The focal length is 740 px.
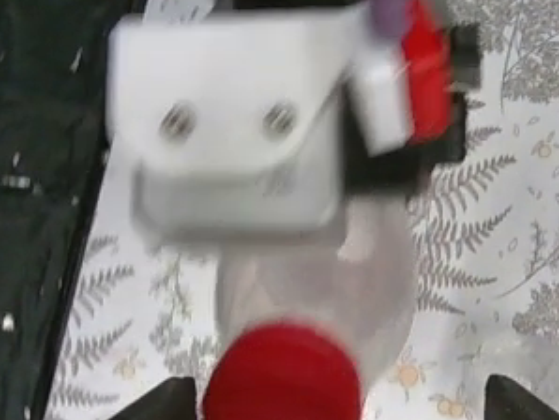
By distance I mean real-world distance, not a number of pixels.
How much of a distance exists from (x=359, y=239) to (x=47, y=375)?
0.297 m

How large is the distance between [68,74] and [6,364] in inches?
6.48

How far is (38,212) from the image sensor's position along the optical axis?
1.386 feet

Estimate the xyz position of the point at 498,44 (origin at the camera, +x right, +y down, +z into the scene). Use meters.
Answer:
(0.128, -0.096, 0.434)

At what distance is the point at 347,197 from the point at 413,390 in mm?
307

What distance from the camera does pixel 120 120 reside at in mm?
150

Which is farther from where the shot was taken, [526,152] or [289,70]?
[526,152]

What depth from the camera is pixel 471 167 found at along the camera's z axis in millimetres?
431

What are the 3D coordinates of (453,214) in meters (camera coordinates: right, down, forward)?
(0.102, 0.003, 0.429)

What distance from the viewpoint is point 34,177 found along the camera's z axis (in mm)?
423

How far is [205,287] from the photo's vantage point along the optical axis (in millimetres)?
421

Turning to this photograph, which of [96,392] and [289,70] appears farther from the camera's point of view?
[96,392]

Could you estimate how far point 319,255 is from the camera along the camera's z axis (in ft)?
0.584

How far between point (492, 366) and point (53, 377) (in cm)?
25.5

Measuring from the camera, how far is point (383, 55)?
121mm

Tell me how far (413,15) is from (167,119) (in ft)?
0.173

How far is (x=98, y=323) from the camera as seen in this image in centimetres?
41.8

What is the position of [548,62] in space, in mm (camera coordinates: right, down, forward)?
(159, -87, 435)

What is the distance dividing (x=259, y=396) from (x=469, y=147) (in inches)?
12.70

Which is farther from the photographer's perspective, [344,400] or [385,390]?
[385,390]

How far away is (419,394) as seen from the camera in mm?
425
